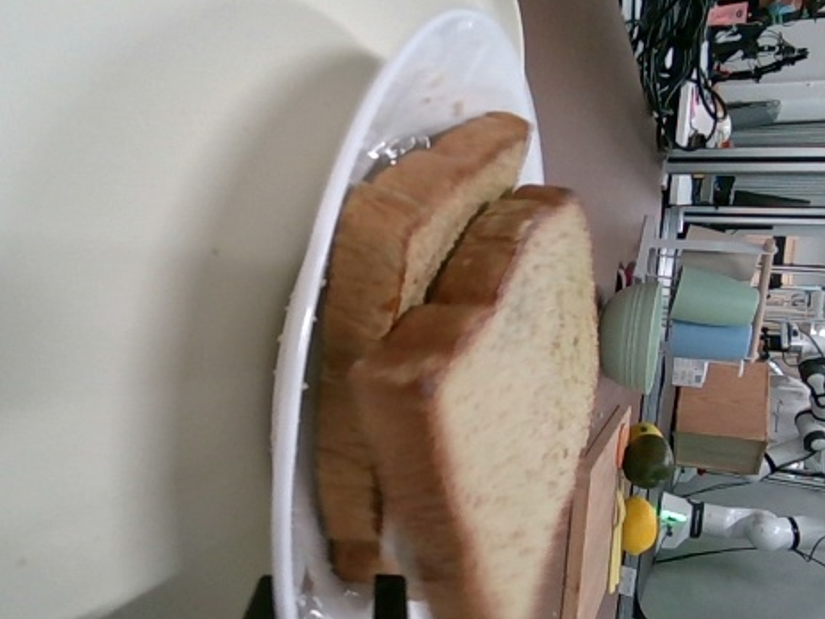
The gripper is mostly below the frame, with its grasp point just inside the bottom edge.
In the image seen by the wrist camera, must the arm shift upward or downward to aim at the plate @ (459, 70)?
up

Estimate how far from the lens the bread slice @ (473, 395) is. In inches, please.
6.2

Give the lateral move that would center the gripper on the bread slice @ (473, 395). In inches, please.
1.3 right

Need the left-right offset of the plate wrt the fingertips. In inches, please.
1.4 right

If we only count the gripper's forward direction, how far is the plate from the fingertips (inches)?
2.0

